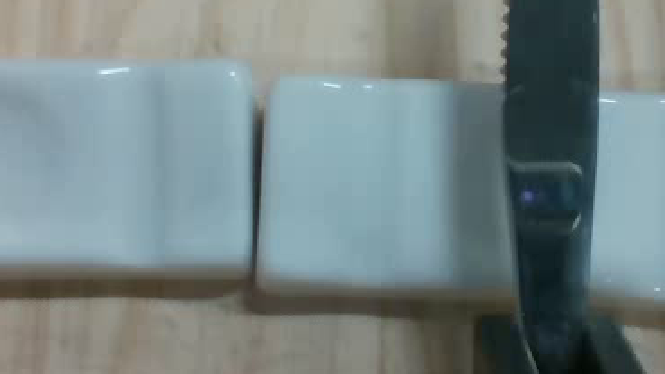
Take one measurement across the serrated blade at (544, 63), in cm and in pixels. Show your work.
True size ≈ 1.4 cm
Edges: (505, 63), (596, 65)
Size in pixels = √((596 − 505)² + (65 − 63)²) = 91 px
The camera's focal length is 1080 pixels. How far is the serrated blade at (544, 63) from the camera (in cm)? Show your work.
Distance from the camera = focal length × true size ÷ size in pixels = 1080 × 1.4 ÷ 91 = 16.6 cm
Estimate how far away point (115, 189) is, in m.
0.23
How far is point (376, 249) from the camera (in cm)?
22.6
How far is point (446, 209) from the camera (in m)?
0.23
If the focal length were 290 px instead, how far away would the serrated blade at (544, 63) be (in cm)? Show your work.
Distance from the camera = focal length × true size ÷ size in pixels = 290 × 1.4 ÷ 91 = 4.5 cm
